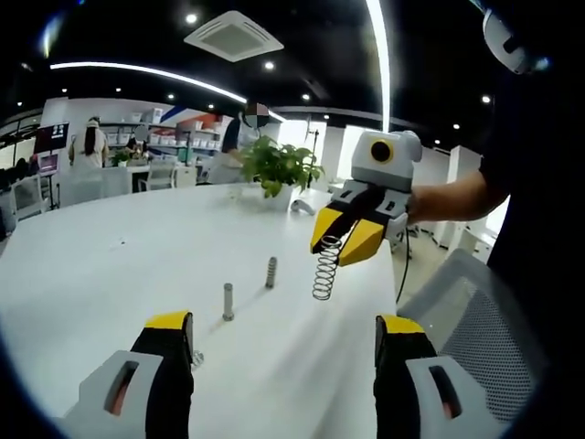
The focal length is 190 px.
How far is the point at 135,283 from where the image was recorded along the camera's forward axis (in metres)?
0.24

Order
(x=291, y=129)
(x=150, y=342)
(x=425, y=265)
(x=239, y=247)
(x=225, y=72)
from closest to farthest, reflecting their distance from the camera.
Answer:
(x=150, y=342), (x=239, y=247), (x=425, y=265), (x=225, y=72), (x=291, y=129)

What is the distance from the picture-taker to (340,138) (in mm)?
4782

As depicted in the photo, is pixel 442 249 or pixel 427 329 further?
pixel 442 249

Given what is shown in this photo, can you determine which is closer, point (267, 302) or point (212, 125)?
point (267, 302)

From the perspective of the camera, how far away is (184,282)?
0.950 feet

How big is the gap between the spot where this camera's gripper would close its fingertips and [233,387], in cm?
12.5

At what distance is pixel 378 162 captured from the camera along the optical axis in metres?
0.19

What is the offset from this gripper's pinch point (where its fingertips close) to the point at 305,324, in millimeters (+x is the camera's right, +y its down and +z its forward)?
(20, 83, 139)

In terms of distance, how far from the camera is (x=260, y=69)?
2.97 m

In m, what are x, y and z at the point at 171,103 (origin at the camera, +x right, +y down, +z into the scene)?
(-2.945, -3.061, 3.416)

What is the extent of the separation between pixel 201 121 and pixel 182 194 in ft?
15.38

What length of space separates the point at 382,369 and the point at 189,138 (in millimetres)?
4250

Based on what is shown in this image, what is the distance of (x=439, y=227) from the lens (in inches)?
158.15

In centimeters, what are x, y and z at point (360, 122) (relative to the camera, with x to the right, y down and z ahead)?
(193.1, -284.3, 445.2)

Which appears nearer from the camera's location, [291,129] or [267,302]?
[267,302]

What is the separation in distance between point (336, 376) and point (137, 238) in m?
0.52

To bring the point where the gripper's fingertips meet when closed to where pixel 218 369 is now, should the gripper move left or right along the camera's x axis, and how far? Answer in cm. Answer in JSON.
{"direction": "left", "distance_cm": 8.1}

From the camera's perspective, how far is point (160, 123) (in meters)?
3.38

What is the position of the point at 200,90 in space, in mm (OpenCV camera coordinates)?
(-2326, -3570, 3722)

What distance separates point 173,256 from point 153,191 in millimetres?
800

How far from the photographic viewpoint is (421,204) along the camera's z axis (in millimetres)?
222

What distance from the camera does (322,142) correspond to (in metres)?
4.94

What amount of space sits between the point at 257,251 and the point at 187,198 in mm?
613

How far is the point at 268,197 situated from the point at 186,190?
569 mm

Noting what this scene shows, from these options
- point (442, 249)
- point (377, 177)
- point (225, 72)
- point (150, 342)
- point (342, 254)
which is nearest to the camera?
point (150, 342)

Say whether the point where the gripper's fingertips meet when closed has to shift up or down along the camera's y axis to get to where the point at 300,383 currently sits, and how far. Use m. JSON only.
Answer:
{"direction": "down", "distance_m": 0.112}
